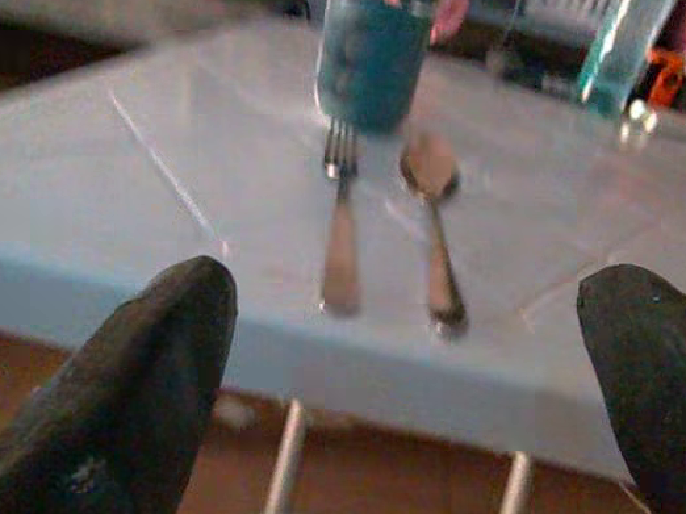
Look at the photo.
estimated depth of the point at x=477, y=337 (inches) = 7
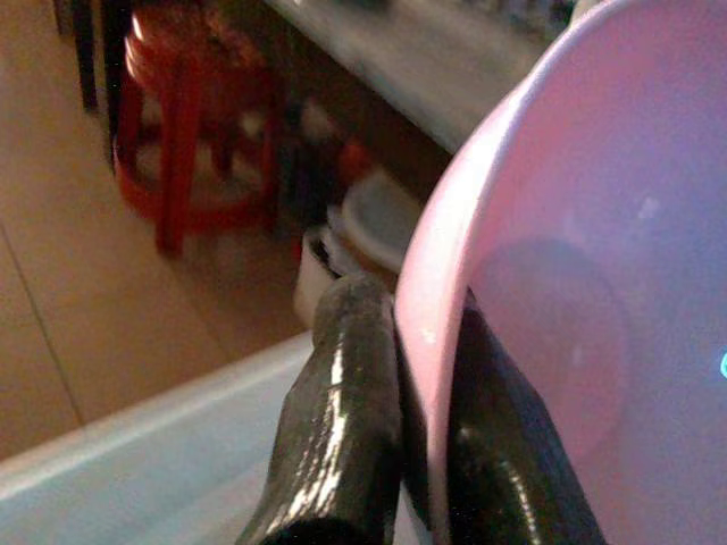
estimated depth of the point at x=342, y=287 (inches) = 3
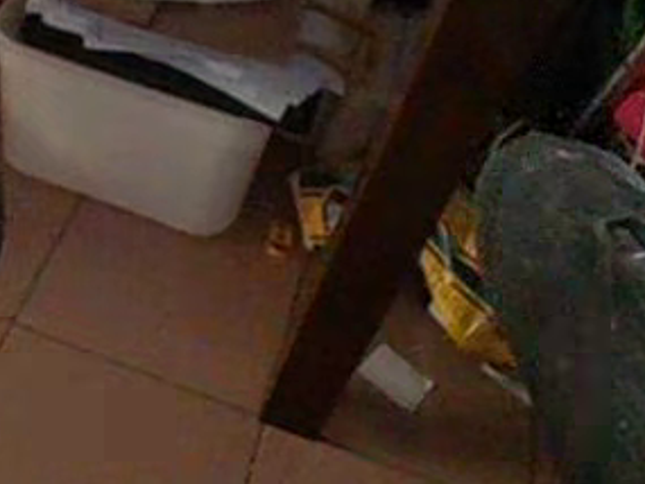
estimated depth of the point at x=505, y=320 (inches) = 4
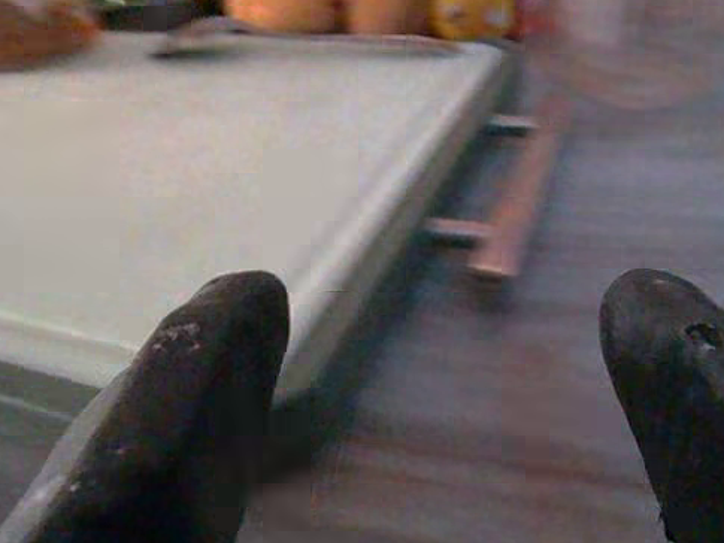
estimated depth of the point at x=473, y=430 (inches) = 6
